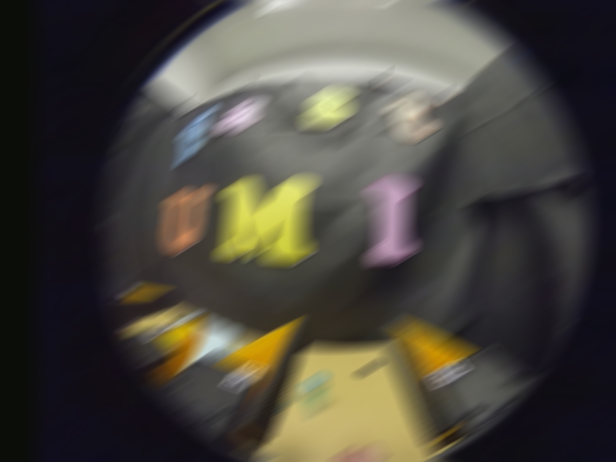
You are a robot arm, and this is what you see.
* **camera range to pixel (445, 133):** 69.6 centimetres.
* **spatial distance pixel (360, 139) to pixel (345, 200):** 32.8 centimetres.
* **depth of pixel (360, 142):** 72.7 centimetres.
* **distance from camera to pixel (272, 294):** 65.2 centimetres.
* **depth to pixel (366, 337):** 59.5 centimetres.
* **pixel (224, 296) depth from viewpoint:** 67.8 centimetres.
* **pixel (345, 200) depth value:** 65.5 centimetres.
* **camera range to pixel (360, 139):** 73.1 centimetres.
